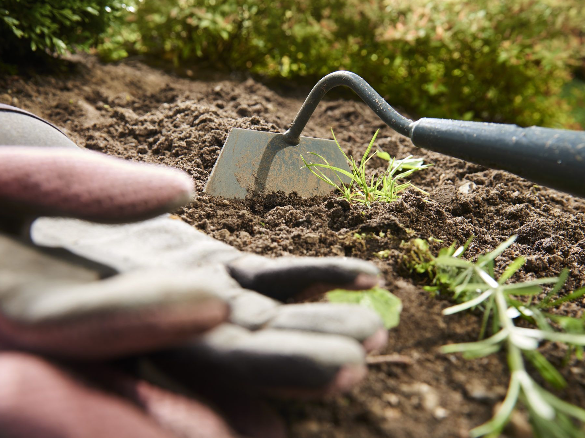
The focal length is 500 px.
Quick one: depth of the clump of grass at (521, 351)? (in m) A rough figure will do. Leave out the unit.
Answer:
0.25
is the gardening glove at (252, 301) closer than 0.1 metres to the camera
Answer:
No.
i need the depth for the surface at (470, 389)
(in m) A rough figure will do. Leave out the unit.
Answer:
0.23
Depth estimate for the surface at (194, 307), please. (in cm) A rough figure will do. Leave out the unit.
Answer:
19
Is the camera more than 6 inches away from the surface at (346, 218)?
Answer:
Yes.
